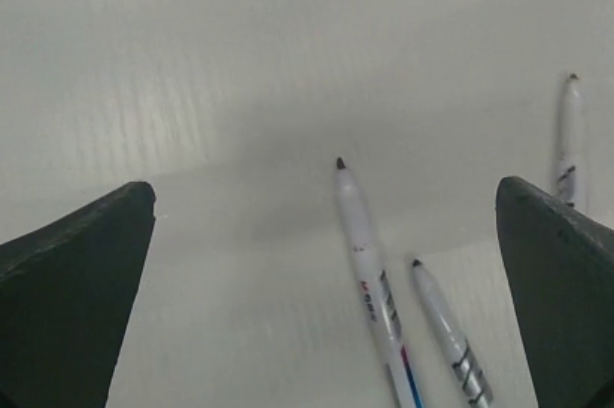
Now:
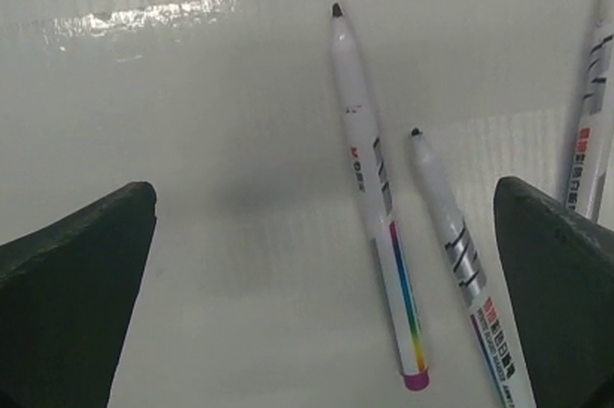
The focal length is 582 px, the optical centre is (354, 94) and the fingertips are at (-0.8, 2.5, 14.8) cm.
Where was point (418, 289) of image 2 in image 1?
out of view
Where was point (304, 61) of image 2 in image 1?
[315, 208]
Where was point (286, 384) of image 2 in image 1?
out of view
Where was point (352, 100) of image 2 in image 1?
[359, 239]
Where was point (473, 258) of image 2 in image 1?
[478, 375]
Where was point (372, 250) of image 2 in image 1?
[386, 374]
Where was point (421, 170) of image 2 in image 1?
[424, 297]
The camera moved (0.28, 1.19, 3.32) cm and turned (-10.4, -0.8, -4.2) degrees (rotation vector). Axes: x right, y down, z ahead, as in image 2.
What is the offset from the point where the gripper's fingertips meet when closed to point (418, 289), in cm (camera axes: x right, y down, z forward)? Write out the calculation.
Same point in image 1: out of view, so can't triangulate
Depth by eye ≈ 19.6 cm
Right of the camera = (x - centre x) * depth / focal length = (418 - 354) * 19.6 / 582 = 2.2 cm
Down from the camera = (y - centre y) * depth / focal length = (289 - 94) * 19.6 / 582 = 6.6 cm
From the fingertips = (right, down, depth) - fingertips = (2.2, 6.6, 19.6) - (-0.8, 2.5, 14.8) = (3.0, 4.1, 4.8) cm
Between the fingers? no
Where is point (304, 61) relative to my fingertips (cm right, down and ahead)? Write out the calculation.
Same point in image 1: (315, 208)
Lens distortion: small
Without the rotation = (315, 208) rotated by (10.4, 0.8, 4.2) degrees = (320, 98)
Parallax in y = 98 - 61 = 37 px
Pixels from centre = 98 - 94 = 4 px
Depth = (focal length * move down - pixels from centre * move ahead) / parallax = (582 * 1.19 - 4 * 3.32) / 37 = (692.58 - 13.28) / 37 = 679.3 / 37 = 18.4 cm
Right of the camera = (x - centre x) * depth / focal length = (304 - 354) * 18.4 / 582 = -1.6 cm
Down from the camera = (y - centre y) * depth / focal length = (61 - 94) * 18.4 / 582 = -1.0 cm
From the fingertips = (right, down, depth) - fingertips = (-1.6, -1.0, 18.4) - (-0.8, 2.5, 14.8) = (-0.8, -3.5, 3.6) cm
Between the fingers? no
